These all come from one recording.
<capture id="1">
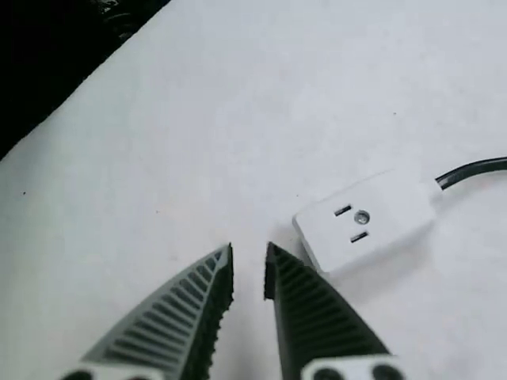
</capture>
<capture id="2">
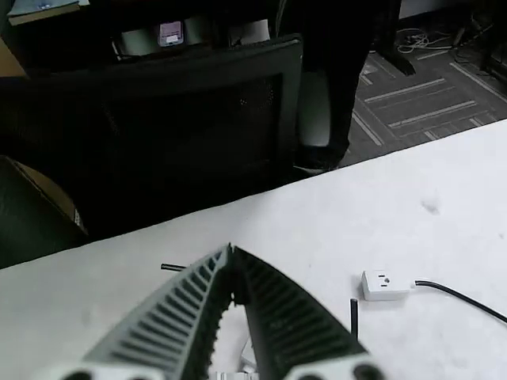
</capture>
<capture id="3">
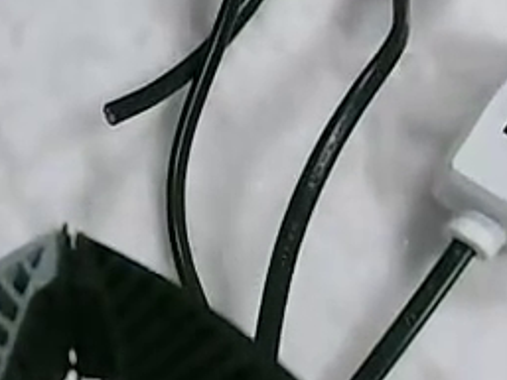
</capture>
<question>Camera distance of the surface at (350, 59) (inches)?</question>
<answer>8.4</answer>
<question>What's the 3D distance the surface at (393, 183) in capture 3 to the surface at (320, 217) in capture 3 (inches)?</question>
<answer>0.7</answer>
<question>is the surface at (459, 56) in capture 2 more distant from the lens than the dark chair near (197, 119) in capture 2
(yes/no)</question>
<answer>yes</answer>
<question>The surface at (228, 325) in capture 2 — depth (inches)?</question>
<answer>15.5</answer>
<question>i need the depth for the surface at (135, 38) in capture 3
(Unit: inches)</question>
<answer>8.5</answer>
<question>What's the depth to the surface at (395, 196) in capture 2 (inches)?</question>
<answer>19.3</answer>
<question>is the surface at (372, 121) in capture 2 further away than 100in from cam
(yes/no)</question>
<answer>no</answer>
